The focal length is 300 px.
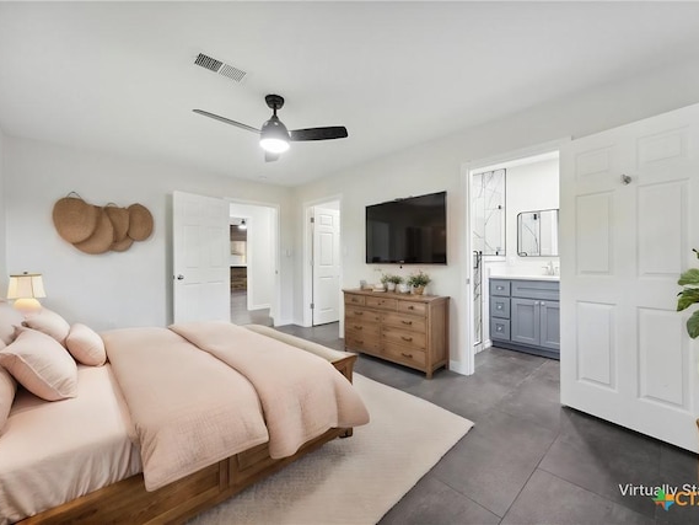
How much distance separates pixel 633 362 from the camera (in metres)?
2.00

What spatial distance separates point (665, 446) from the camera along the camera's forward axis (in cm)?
185

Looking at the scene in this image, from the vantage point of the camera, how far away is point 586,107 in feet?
7.57

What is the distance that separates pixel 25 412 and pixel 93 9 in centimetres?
201

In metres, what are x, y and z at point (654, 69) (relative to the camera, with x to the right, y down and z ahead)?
(2.14, -1.36, 2.02)

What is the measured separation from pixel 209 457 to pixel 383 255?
9.58 feet

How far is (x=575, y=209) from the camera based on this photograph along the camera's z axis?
89.8 inches

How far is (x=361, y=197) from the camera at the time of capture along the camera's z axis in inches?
169

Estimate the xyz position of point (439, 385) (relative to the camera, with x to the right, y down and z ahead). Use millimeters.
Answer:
(867, 1177, 2866)

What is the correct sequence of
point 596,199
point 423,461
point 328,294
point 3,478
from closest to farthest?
point 3,478 → point 423,461 → point 596,199 → point 328,294

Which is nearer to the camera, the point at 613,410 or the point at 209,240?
the point at 613,410

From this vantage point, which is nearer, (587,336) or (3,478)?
(3,478)

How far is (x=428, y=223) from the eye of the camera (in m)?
3.37

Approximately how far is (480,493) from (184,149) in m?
4.28

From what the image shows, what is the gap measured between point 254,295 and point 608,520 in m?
7.24

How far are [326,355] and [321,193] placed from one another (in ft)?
11.0

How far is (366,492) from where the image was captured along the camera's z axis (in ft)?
5.25

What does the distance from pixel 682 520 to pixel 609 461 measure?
393 mm

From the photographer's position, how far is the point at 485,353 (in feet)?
12.4

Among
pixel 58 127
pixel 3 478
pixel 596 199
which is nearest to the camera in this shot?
pixel 3 478

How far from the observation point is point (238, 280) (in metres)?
10.1

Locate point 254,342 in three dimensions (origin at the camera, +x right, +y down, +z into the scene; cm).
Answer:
(-66, 56, 219)

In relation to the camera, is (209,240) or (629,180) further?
(209,240)
